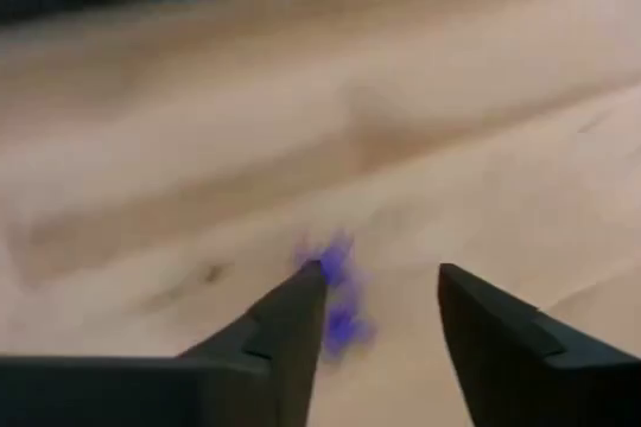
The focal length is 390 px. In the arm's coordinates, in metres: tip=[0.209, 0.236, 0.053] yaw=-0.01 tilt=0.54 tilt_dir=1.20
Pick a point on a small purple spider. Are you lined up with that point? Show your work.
Small purple spider: pixel (347, 330)
Spot straight below the gripper: (346, 280)
Error right in the image ~ 0.000 m
Error up in the image ~ -0.021 m
Image right, in the arm's axes = (cos(yaw), sin(yaw)) = (cos(-0.01), sin(-0.01)) = (1.000, -0.010)
Image up, in the arm's axes = (-sin(yaw), cos(yaw)) = (0.010, 1.000)
Move = error right * image right + error up * image up = 0.000 * (1.000, -0.010) + (-0.021) * (0.010, 1.000) = (0.000, -0.021) m
Target = tip + move = (0.209, 0.236) + (0.000, -0.021) = (0.209, 0.215) m
Length of the move = sqrt(0.000**2 + (-0.021)**2) = 0.021 m
Lined up (within 0.02 m)? 0.021 >= 0.02, so no
